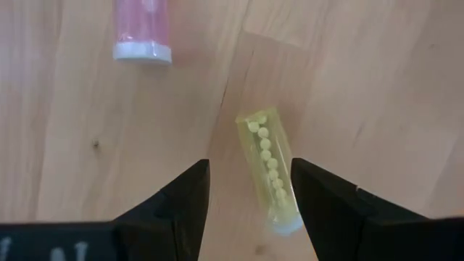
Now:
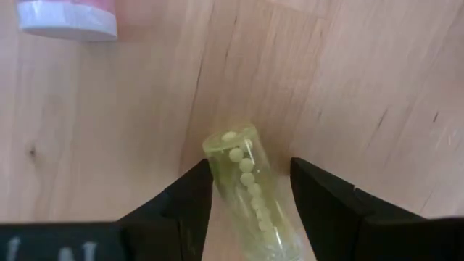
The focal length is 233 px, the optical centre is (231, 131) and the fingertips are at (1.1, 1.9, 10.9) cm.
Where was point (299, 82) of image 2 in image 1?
[299, 97]
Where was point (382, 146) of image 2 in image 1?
[362, 147]
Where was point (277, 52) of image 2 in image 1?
[282, 75]
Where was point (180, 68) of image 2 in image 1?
[212, 85]
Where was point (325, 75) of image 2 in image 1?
[317, 91]
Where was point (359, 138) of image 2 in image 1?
[345, 140]
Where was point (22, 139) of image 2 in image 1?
[88, 135]
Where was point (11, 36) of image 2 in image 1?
[95, 61]
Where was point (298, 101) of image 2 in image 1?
[298, 111]
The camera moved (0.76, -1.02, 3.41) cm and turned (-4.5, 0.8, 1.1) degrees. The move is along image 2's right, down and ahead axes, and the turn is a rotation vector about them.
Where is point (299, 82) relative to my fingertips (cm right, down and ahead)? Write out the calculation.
Match in image 1: (299, 97)
Lens distortion: small
With the camera's turn undone = (299, 97) rotated by (4.5, -0.8, -1.1) degrees = (296, 77)
Disparity in y = 77 - 82 = -5 px, too small to triangulate
Depth: about 9.8 cm
Right of the camera = (x - centre x) * depth / focal length = (299 - 231) * 9.8 / 233 = 2.9 cm
Down from the camera = (y - centre y) * depth / focal length = (82 - 131) * 9.8 / 233 = -2.1 cm
From the fingertips = (right, down, depth) - fingertips = (2.9, -2.1, 9.8) - (1.1, 1.9, 10.9) = (1.8, -4.0, -1.1) cm
Between the fingers? no
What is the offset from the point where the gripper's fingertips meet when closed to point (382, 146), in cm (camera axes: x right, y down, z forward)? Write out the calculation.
Match in image 1: (362, 147)
Lens distortion: small
With the camera's turn undone = (362, 147) rotated by (4.5, -0.8, -1.1) degrees = (358, 126)
Disparity in x = 358 - 382 = -24 px
Pixels from centre = 358 - 231 = 127 px
Depth = (focal length * move right - pixels from centre * move ahead) / disparity = (233 * 0.76 - 127 * 3.41) / (-24) = (177.08 - 433.07) / (-24) = -255.99 / (-24) = 10.7 cm
Right of the camera = (x - centre x) * depth / focal length = (382 - 231) * 10.7 / 233 = 6.9 cm
Down from the camera = (y - centre y) * depth / focal length = (146 - 131) * 10.7 / 233 = 0.7 cm
From the fingertips = (right, down, depth) - fingertips = (6.9, 0.7, 10.7) - (1.1, 1.9, 10.9) = (5.8, -1.2, -0.2) cm
Between the fingers? no
